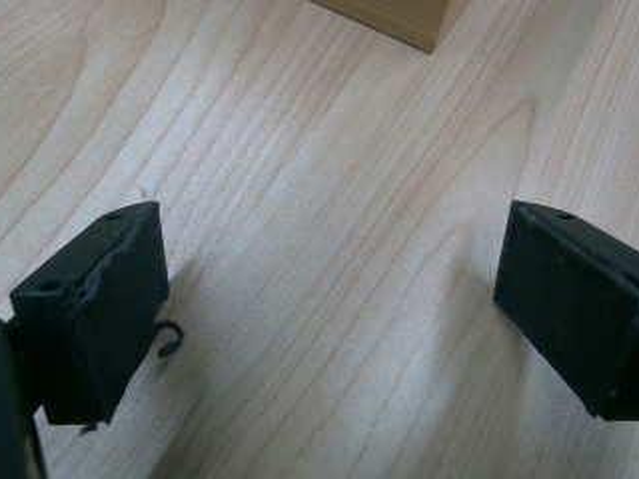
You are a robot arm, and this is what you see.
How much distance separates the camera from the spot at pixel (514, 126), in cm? Approximately 12.5 cm
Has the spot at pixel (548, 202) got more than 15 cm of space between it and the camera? Nope
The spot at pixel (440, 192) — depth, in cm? Approximately 11.4 cm
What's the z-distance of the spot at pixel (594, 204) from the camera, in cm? Approximately 11.5 cm
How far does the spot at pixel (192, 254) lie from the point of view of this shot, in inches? Approximately 4.1 in
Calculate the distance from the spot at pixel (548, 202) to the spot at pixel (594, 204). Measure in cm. Approximately 1.2 cm
